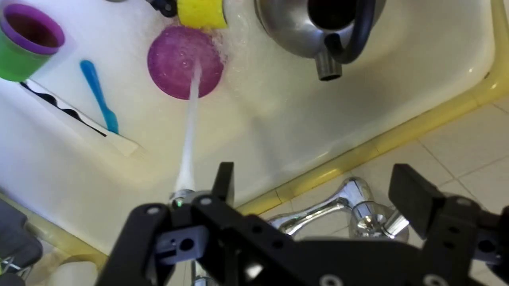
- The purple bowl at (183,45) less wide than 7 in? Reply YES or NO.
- YES.
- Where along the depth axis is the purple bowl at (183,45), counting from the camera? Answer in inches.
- 18.0 in.
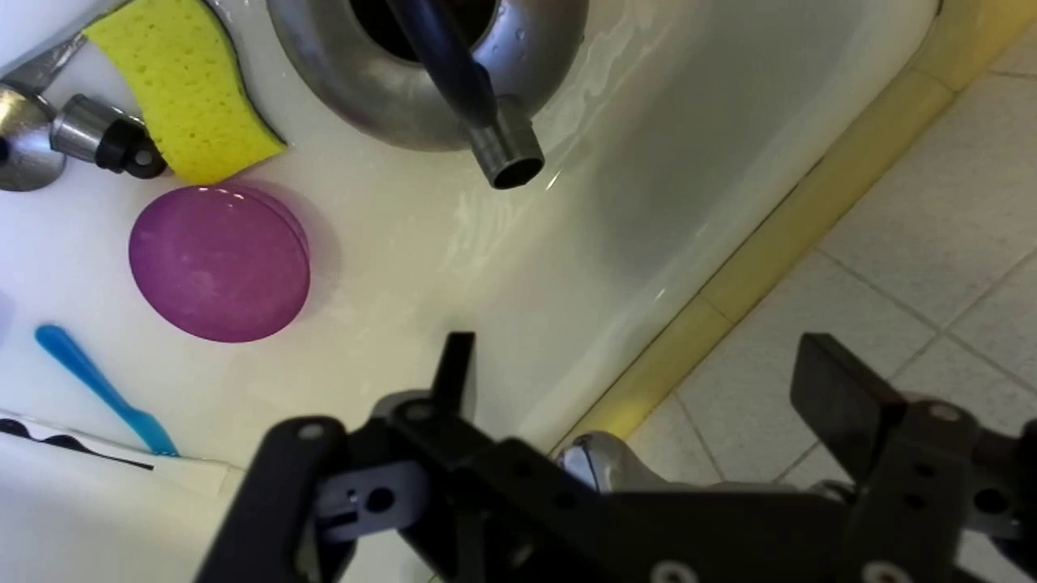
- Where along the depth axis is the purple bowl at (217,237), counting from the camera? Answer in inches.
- 16.0 in.
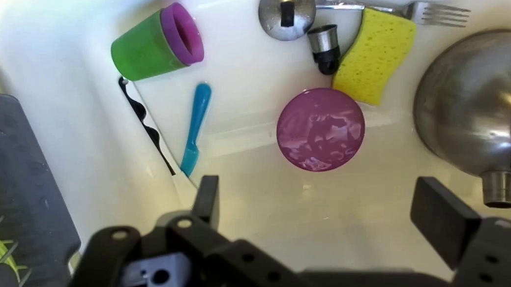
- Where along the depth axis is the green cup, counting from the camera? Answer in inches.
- 17.0 in.
